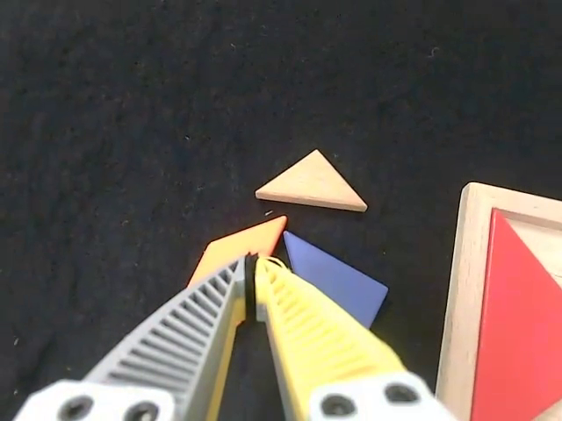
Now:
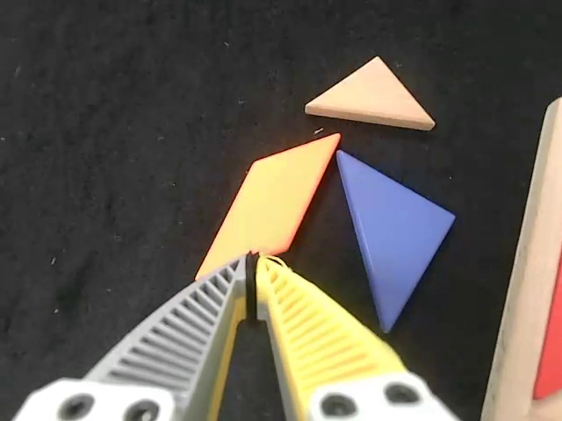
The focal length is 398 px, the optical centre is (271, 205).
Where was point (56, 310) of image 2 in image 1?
[15, 392]
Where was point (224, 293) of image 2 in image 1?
on the gripper
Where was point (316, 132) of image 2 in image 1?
[266, 214]
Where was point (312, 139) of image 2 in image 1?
[262, 221]
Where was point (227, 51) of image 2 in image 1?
[188, 144]
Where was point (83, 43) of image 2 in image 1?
[58, 138]
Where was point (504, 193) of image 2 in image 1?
[430, 265]
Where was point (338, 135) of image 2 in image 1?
[284, 217]
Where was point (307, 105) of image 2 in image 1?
[258, 191]
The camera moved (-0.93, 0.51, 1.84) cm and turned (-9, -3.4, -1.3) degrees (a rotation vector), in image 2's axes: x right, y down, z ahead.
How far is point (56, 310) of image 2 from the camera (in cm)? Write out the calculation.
Same point in image 1: (15, 392)
Lens distortion: small
Corrected for the turn = (15, 392) rotated by (9, 3.4, 1.3) degrees = (57, 311)
Parallax in x = 57 - 56 = 1 px, too small to triangulate
Depth by eye: about 15.2 cm
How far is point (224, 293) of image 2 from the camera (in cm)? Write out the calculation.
Same point in image 1: it moves with the camera, so can't triangulate
Depth by eye: about 11.2 cm
